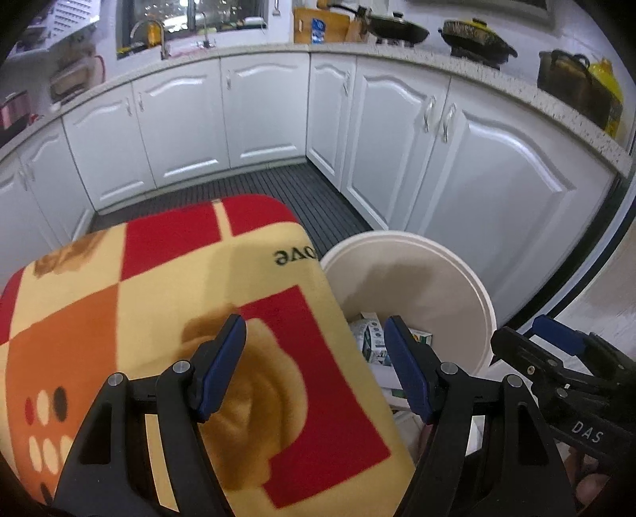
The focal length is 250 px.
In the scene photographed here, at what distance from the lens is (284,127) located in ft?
4.05

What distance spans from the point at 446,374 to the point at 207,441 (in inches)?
5.96

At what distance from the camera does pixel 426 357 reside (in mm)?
81

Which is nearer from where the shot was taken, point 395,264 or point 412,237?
point 412,237

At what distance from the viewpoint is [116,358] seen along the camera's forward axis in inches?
5.72

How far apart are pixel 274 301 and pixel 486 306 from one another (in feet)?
0.96

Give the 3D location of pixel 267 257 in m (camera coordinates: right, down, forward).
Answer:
(-0.045, -0.002, 0.231)

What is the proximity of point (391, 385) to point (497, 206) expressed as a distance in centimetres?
44.3

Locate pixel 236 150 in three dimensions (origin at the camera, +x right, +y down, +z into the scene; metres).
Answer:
(-0.437, -0.610, 1.228)

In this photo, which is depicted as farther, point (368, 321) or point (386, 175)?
point (386, 175)

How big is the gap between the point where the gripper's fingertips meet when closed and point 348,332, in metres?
0.07

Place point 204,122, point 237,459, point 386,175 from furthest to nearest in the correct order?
point 204,122, point 386,175, point 237,459

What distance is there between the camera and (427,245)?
362 mm

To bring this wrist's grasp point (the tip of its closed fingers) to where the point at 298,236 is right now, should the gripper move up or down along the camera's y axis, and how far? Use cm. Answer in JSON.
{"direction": "up", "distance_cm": 5.9}

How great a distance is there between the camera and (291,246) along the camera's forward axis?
0.799 ft

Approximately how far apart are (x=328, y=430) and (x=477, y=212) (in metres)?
0.57

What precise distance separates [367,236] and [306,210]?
0.80 meters

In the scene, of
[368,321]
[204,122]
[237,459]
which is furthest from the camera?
[204,122]

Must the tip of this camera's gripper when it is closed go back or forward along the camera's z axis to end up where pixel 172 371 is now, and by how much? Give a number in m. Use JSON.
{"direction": "back", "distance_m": 0.062}

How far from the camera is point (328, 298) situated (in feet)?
0.69

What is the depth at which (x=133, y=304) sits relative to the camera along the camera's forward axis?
182mm

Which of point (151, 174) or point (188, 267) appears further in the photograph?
point (151, 174)

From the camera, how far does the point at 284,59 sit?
92.2cm

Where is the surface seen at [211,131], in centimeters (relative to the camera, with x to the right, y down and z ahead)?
(-54.3, -67.5, 107.5)

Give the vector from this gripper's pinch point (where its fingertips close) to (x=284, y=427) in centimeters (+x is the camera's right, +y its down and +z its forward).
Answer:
(-1.9, 7.6, 0.2)

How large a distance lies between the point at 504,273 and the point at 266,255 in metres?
0.55

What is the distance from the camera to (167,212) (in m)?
0.27
